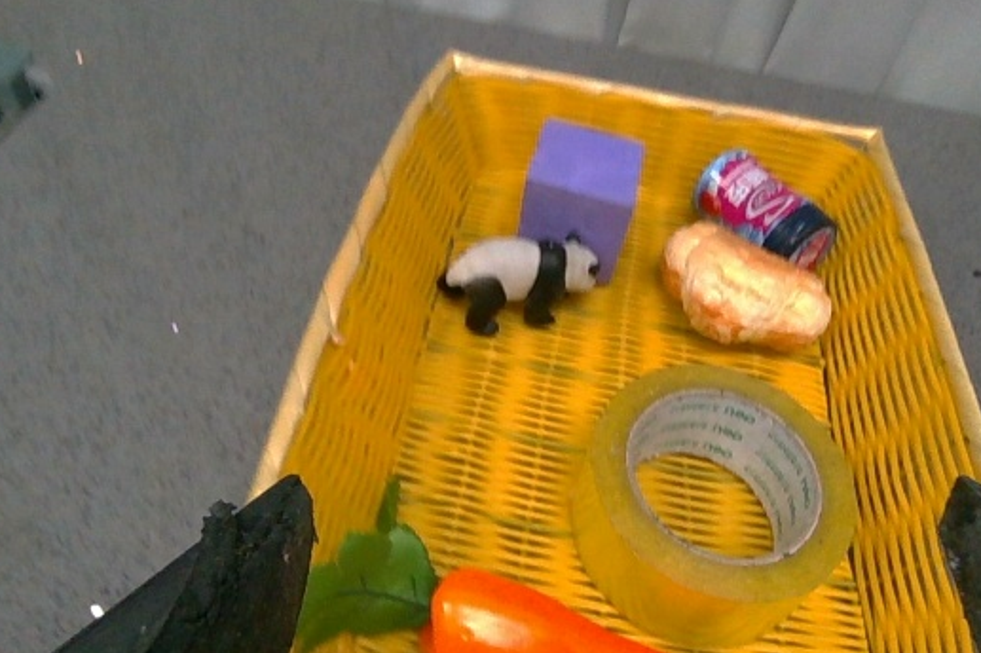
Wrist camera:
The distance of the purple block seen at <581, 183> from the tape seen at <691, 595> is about two hundred fourteen millimetres.
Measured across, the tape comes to one hundred four millimetres.
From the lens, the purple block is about three hundred ninety-one millimetres away.
